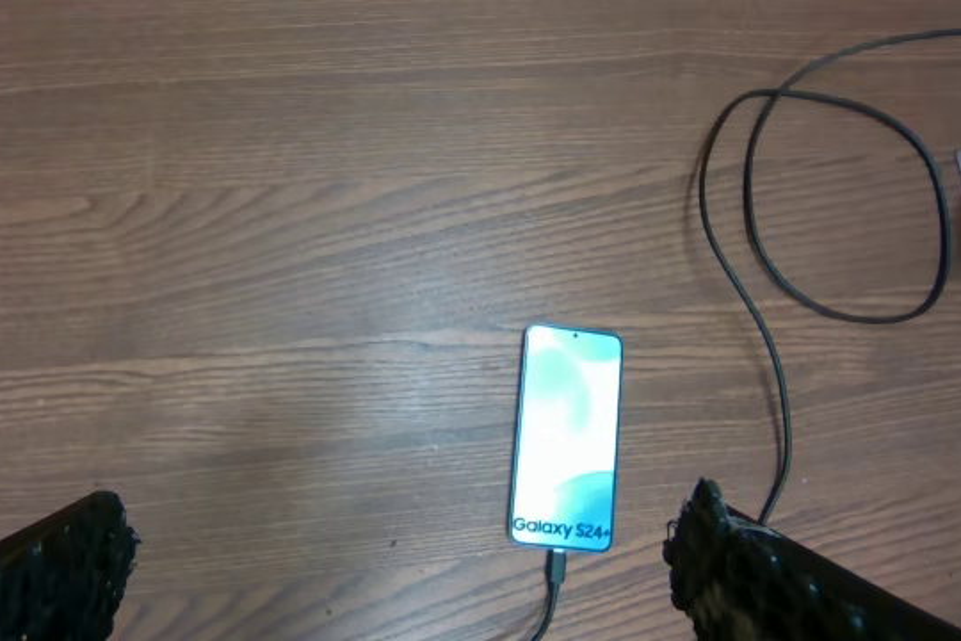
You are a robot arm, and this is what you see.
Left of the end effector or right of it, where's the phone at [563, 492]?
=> right
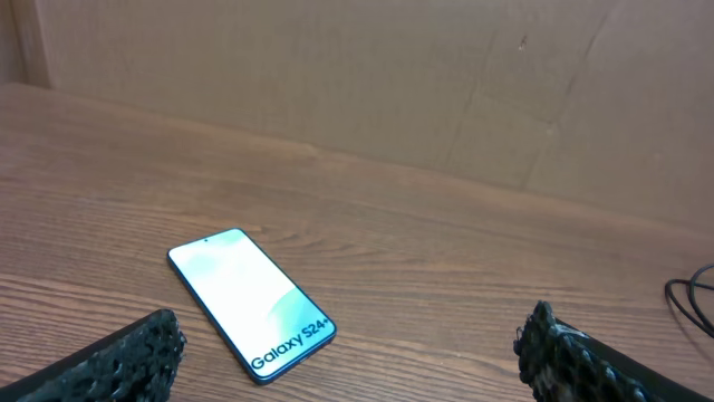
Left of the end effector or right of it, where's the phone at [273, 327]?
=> left
